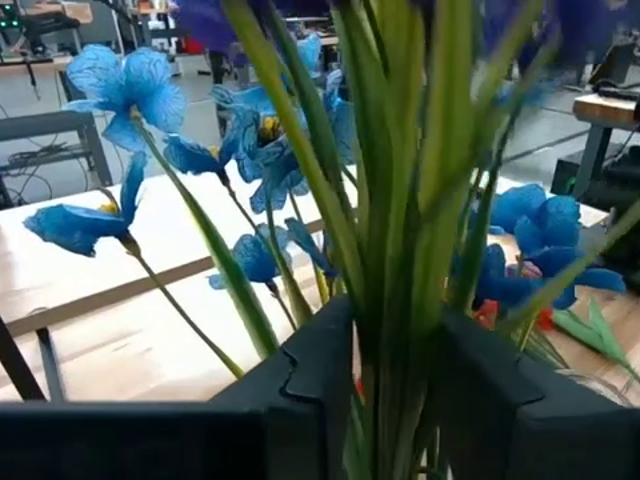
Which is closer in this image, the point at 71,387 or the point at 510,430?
the point at 510,430

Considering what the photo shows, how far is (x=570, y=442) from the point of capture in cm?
4.5

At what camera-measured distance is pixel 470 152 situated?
3.38 inches

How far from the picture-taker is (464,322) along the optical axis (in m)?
0.086

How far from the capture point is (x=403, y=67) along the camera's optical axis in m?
0.083

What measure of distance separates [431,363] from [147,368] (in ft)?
1.338

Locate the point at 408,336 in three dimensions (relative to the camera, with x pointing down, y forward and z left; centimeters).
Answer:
(2.1, 9.4, -2.0)

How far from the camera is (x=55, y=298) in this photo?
297 millimetres

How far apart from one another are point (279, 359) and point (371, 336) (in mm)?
32

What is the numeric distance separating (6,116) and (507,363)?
333.2 cm

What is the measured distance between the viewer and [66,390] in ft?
1.383

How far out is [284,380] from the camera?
0.064 meters

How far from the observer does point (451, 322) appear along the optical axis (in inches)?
3.43

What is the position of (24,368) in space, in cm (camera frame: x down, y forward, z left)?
(8.3, 29.1, 18.9)

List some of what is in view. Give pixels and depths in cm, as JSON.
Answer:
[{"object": "green stems", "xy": [399, 228], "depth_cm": 9.2}]

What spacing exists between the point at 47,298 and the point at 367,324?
27.6cm

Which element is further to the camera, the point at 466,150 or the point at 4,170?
the point at 4,170

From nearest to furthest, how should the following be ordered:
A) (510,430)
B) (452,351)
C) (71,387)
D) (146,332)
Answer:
(510,430)
(452,351)
(71,387)
(146,332)
